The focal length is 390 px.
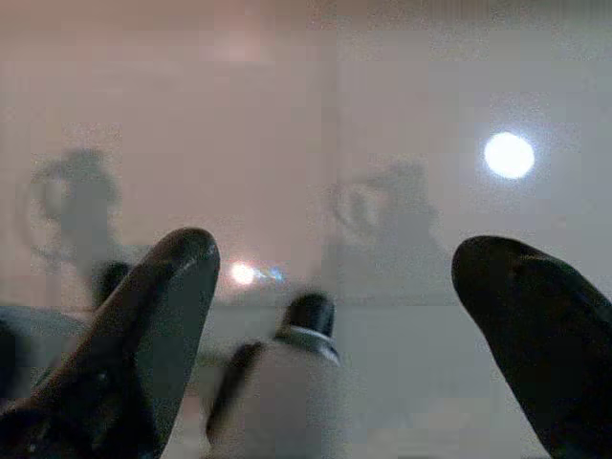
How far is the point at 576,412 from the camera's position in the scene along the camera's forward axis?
0.219 ft

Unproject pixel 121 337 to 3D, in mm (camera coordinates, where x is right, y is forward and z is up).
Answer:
(-29, 60, -17)

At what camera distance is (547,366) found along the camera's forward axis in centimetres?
7.2

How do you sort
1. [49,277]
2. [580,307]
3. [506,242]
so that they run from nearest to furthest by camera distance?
1. [580,307]
2. [506,242]
3. [49,277]

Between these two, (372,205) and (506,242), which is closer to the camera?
(506,242)

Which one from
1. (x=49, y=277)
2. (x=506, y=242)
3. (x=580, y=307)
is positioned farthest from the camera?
(x=49, y=277)

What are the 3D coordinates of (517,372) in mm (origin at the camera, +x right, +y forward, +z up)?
(44, 81, -31)

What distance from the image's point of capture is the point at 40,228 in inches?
24.51

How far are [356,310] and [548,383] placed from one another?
1.988ft

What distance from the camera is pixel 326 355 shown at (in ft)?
1.061

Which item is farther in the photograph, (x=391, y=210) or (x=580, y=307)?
(x=391, y=210)

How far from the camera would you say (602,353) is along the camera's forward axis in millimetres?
60

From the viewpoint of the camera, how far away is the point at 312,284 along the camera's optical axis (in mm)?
640

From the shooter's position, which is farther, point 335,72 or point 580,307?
point 335,72

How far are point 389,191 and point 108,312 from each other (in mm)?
611

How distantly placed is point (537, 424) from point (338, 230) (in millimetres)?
557

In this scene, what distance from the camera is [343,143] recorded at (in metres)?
0.647

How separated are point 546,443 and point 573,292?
31 millimetres

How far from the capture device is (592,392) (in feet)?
0.208

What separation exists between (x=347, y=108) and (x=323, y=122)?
0.048m

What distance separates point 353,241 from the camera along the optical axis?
63.4 centimetres

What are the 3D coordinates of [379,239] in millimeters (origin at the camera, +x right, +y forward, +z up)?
(120, 639, -23)
